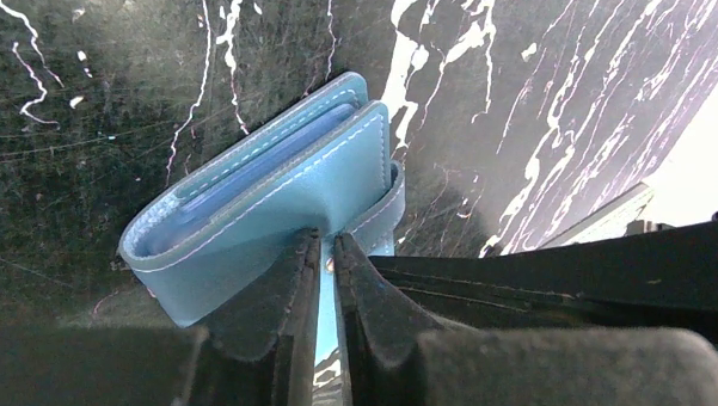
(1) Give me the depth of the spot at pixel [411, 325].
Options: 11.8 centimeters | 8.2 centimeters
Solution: 8.2 centimeters
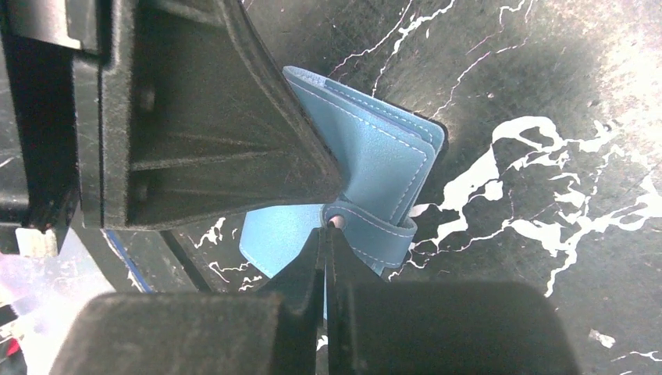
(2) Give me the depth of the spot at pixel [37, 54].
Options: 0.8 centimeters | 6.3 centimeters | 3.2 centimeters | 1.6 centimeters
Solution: 6.3 centimeters
